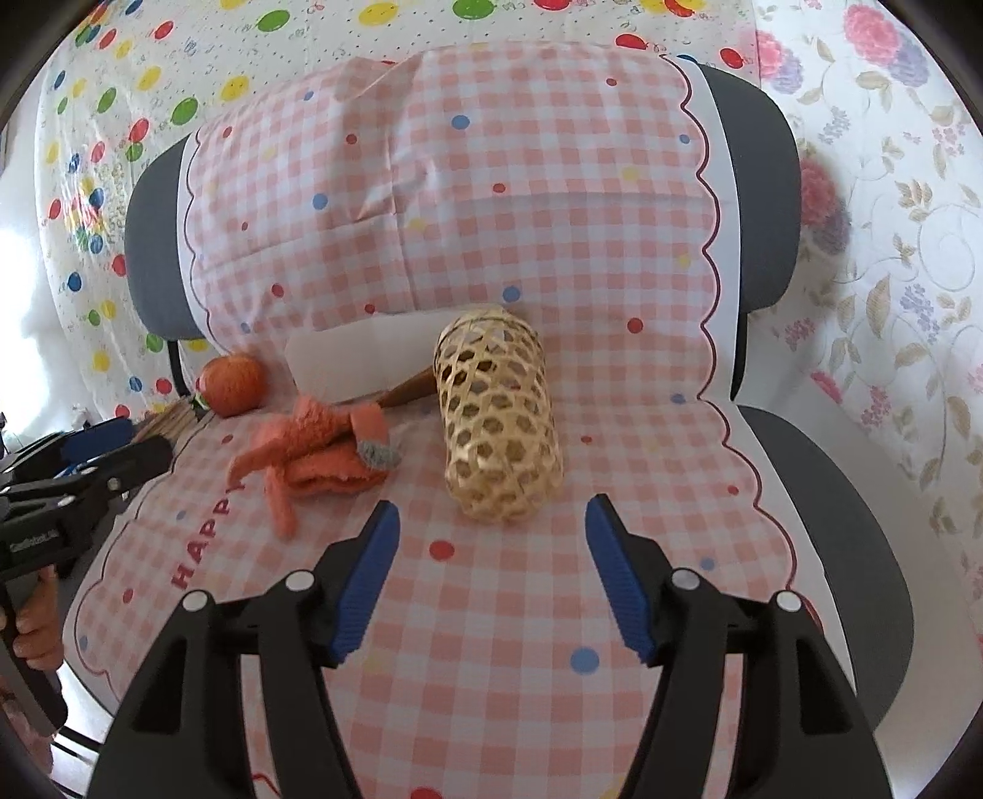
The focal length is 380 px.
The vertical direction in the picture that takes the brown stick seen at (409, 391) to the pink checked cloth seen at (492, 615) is down.
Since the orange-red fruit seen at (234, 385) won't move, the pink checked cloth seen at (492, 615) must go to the left in the image to meet it.
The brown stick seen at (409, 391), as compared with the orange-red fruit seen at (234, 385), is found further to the right in the image.
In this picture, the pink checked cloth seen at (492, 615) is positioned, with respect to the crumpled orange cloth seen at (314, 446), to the right.
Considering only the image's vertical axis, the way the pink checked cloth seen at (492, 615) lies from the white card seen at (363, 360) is down.
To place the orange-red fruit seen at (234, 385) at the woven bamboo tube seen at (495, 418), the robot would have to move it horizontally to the right in the image.
